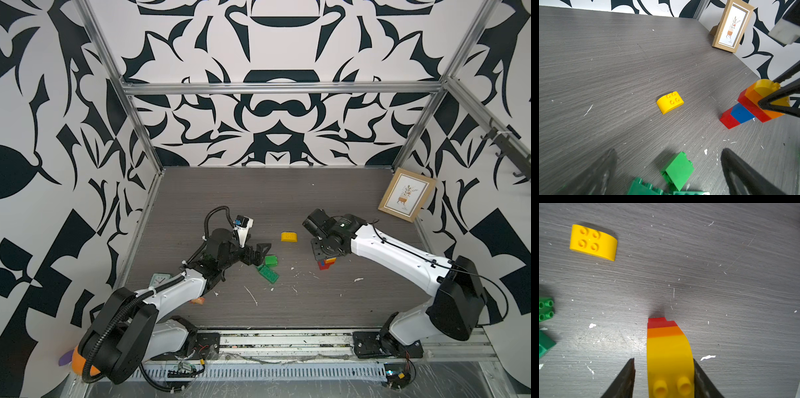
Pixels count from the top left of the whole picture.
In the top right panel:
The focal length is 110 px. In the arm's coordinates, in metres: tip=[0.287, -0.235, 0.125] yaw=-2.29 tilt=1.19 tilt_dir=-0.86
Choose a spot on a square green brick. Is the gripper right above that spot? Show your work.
Square green brick: pixel (677, 170)
Where the gripper would land: (644, 171)
Gap right in the image: about 0.044 m
Gap up in the image: about 0.000 m
Image right, in the arm's axes = (cos(yaw), sin(yaw)) = (cos(-2.29), sin(-2.29)) = (-0.659, -0.752)
Image up, in the arm's axes = (-sin(yaw), cos(yaw)) = (0.752, -0.659)
Move = gap right * image right + gap up * image up = 0.044 * (-0.659, -0.752) + 0.000 * (0.752, -0.659) = (-0.029, -0.033) m
Target = tip + move = (0.287, -0.235) + (-0.029, -0.033) = (0.258, -0.268) m
Length of the move = sqrt((-0.029)^2 + (-0.033)^2) = 0.044 m
Lined up (within 0.02 m)? 0.044 >= 0.02, so no
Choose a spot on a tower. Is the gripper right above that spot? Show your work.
Tower: pixel (752, 108)
Where the gripper would land: (644, 171)
Gap right in the image: about 0.189 m
Gap up in the image: about 0.099 m
Image right, in the arm's axes = (cos(yaw), sin(yaw)) = (cos(-2.29), sin(-2.29)) = (-0.659, -0.752)
Image up, in the arm's axes = (-sin(yaw), cos(yaw)) = (0.752, -0.659)
Move = gap right * image right + gap up * image up = 0.189 * (-0.659, -0.752) + 0.099 * (0.752, -0.659) = (-0.050, -0.207) m
Target = tip + move = (0.287, -0.235) + (-0.050, -0.207) = (0.237, -0.442) m
Length of the move = sqrt((-0.050)^2 + (-0.207)^2) = 0.213 m
Lined up (within 0.02 m)? 0.213 >= 0.02, so no
